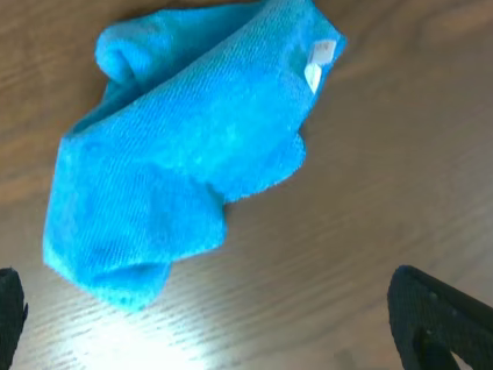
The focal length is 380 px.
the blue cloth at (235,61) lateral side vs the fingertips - right
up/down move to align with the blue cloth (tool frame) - up: 3.5 cm
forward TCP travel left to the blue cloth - 13.3 cm
